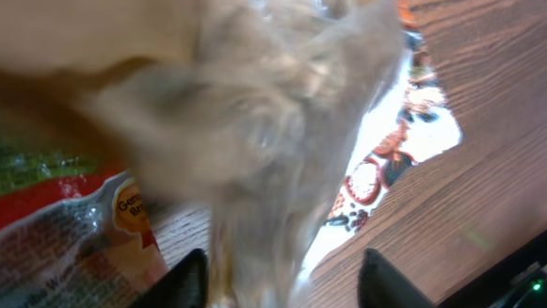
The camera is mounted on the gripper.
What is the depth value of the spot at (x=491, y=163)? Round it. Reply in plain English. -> The distance from the camera to the spot at (x=491, y=163) is 24cm.
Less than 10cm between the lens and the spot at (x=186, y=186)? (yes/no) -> no
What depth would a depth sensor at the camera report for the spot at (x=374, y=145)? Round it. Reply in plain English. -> From the lens, the spot at (x=374, y=145) is about 16cm away.
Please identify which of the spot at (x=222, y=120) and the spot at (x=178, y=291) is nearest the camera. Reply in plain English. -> From the camera's viewpoint, the closer of the spot at (x=222, y=120) and the spot at (x=178, y=291) is the spot at (x=178, y=291).
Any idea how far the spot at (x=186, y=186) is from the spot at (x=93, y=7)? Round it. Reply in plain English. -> Straight-line distance, the spot at (x=186, y=186) to the spot at (x=93, y=7): 7cm.
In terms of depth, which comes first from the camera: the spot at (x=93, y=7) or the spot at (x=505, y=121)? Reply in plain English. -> Between the spot at (x=93, y=7) and the spot at (x=505, y=121), the one more in the foreground is the spot at (x=93, y=7).
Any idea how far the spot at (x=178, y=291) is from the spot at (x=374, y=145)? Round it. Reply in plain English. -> The spot at (x=178, y=291) and the spot at (x=374, y=145) are 12cm apart.
